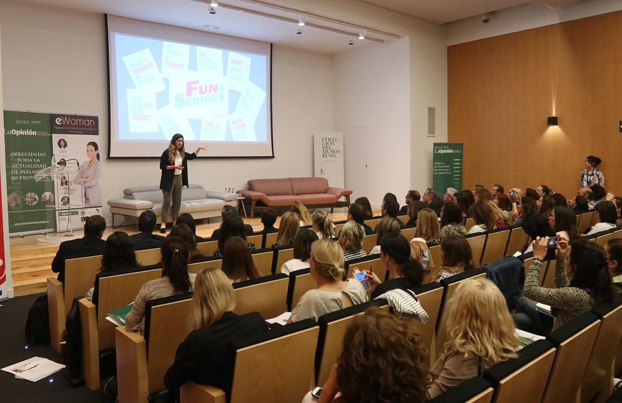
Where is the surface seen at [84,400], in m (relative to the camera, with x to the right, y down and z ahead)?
(-1.39, 1.22, 3.02)

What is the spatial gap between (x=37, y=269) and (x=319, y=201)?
6480 millimetres

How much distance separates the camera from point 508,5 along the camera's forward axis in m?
10.3

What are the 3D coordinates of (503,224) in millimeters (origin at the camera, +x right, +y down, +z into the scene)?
(2159, 255, 5512)

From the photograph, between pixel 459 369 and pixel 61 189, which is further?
pixel 61 189

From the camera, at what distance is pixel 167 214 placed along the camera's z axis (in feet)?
27.7

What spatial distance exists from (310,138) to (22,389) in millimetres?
10192

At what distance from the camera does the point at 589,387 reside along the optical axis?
241 centimetres

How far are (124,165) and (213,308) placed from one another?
826cm

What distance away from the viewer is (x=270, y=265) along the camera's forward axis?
3.99m

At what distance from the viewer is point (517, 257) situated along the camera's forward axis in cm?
348

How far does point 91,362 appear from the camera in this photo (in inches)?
123

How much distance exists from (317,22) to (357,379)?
9482 mm

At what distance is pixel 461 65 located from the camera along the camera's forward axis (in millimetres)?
11734

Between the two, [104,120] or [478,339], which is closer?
[478,339]

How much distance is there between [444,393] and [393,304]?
0.78 metres

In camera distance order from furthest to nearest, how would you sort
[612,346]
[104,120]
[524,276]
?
[104,120] → [524,276] → [612,346]

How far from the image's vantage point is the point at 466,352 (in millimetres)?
1829

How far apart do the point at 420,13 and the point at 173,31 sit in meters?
5.35

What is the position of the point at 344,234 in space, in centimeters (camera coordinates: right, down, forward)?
(27, 26, 395)

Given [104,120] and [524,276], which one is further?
[104,120]

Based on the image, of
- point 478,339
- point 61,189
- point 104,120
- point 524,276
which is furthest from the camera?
point 104,120

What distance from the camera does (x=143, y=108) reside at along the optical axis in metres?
9.84
